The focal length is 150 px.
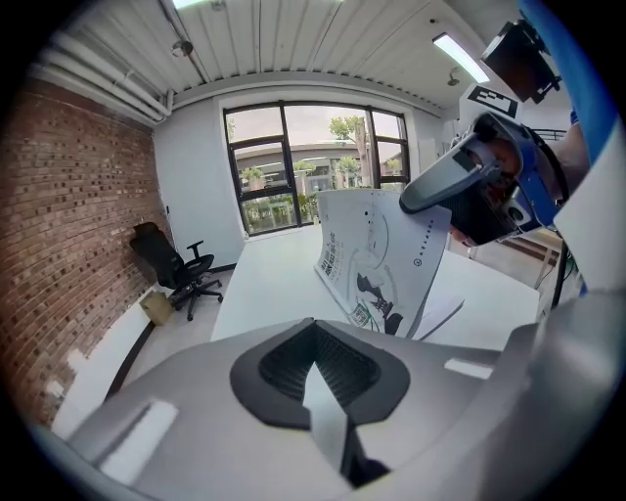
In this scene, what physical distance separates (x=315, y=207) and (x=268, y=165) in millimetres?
1056

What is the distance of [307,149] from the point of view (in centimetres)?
220.5

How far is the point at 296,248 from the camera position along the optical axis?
51.5cm

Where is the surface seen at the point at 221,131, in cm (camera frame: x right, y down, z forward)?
(-128.6, -167.2, 158.7)

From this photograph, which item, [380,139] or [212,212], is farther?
[380,139]

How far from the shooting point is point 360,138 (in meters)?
2.336

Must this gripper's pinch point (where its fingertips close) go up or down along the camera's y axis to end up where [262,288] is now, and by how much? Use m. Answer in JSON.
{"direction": "down", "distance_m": 0.033}

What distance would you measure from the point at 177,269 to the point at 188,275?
0.286m

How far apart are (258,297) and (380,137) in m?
3.384

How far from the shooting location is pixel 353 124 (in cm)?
221.8

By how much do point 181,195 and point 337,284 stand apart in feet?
8.374

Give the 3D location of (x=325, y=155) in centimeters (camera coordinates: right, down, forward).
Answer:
(23.2, -162.3, 231.2)

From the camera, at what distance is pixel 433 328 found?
14.9cm

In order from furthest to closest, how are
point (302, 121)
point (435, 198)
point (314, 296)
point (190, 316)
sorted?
1. point (302, 121)
2. point (190, 316)
3. point (314, 296)
4. point (435, 198)

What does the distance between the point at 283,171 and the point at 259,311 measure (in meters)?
2.429

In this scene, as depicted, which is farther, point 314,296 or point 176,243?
point 176,243

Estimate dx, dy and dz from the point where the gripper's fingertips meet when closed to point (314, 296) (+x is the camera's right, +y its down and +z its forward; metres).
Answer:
(-0.003, 0.035, 0.152)

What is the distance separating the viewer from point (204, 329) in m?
1.098

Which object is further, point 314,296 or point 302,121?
point 302,121

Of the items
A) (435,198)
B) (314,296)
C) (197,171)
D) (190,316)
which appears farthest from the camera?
(197,171)

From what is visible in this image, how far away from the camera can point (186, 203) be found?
1.737 m

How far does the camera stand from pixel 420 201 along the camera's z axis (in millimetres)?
107

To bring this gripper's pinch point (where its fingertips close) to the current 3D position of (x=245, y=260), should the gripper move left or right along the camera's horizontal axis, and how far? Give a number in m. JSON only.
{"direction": "left", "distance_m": 0.228}

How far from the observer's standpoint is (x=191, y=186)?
1695 mm

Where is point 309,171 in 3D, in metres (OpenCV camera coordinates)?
(-0.038, -1.304, 2.341)

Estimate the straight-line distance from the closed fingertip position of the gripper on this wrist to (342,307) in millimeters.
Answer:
131

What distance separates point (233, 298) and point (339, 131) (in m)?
3.010
